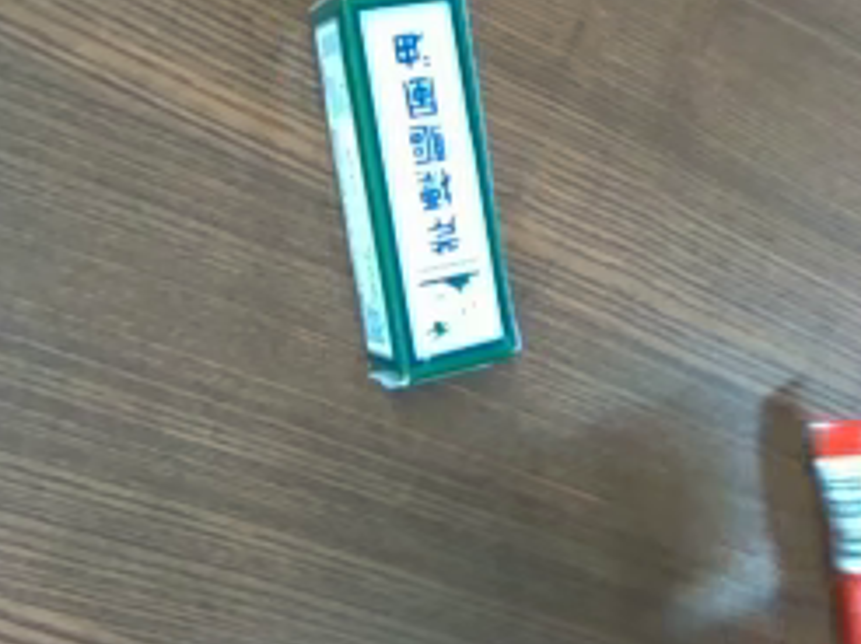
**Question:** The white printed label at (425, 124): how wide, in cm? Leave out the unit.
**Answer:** 2.3

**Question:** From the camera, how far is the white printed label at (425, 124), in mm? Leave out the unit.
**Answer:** 272

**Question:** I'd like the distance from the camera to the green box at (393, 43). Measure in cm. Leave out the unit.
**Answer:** 27.0

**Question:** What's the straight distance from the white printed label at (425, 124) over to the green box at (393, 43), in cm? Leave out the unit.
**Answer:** 2.1

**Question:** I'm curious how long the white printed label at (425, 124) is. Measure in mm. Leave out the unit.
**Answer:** 84

